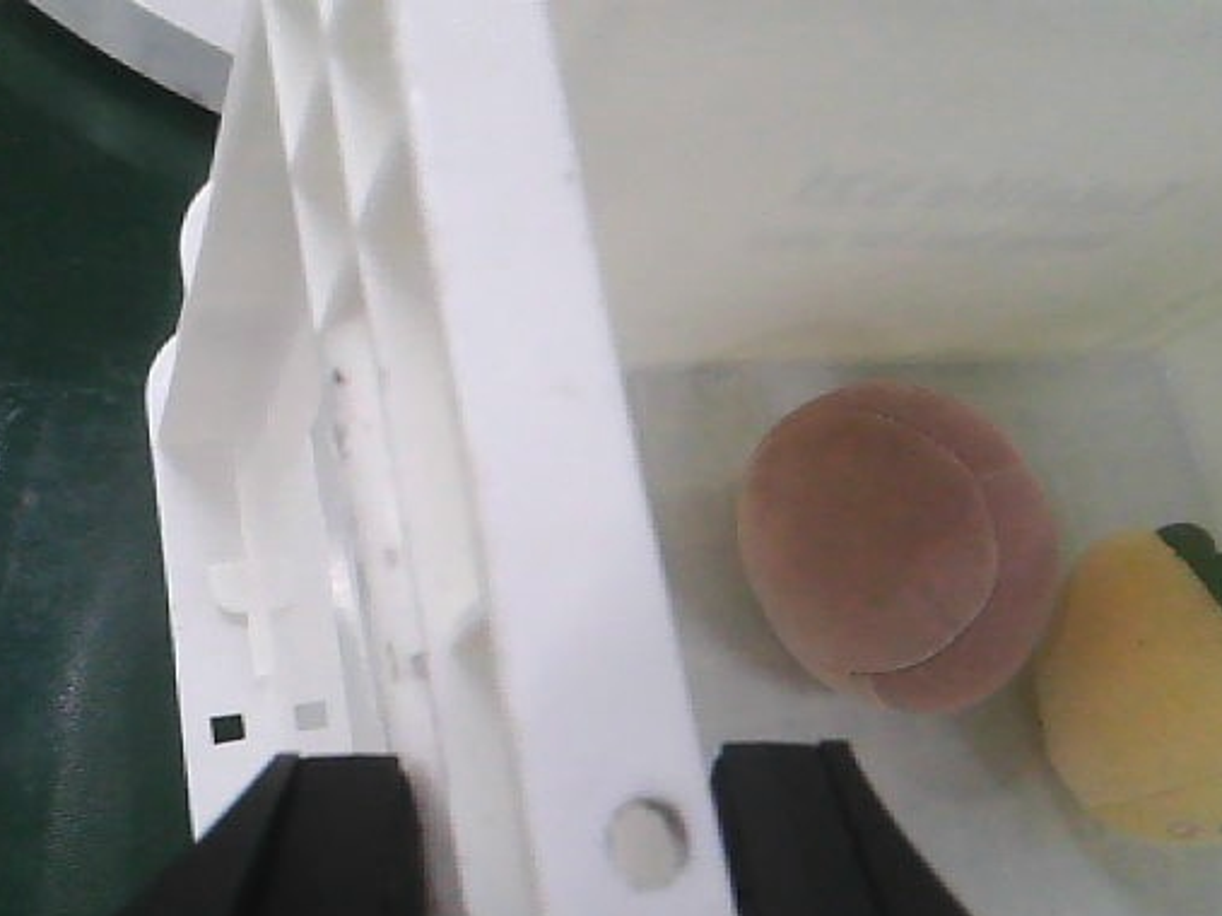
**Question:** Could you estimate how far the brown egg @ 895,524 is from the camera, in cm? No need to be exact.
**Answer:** Close to 33cm.

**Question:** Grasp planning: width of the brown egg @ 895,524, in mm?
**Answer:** About 90mm, judging by the image.

